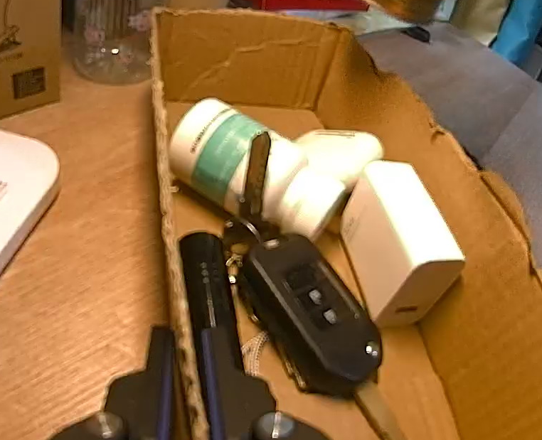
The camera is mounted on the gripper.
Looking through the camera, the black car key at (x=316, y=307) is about 6in away.
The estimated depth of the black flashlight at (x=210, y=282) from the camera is 6in.
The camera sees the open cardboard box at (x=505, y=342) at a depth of 6in.
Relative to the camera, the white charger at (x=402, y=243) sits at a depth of 6in.
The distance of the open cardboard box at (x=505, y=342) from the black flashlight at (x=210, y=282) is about 5in.
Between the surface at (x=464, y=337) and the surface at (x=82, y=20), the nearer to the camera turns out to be the surface at (x=464, y=337).
